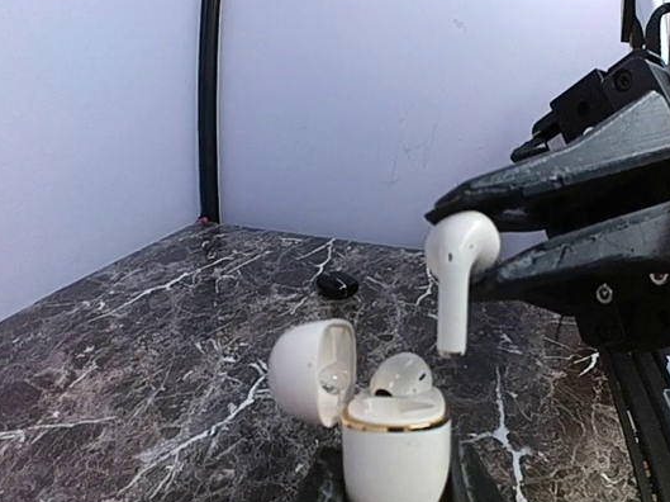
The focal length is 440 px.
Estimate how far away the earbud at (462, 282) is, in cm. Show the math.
True size ~ 2.9 cm
Edges: (462, 212), (462, 353)
Apparent size = 353 - 212 = 141 px
Distance from the camera = focal length * true size / apparent size = 440 * 2.9 / 141 = 9.0 cm
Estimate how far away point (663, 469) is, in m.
0.267
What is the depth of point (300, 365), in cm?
7.8
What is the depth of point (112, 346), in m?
0.394
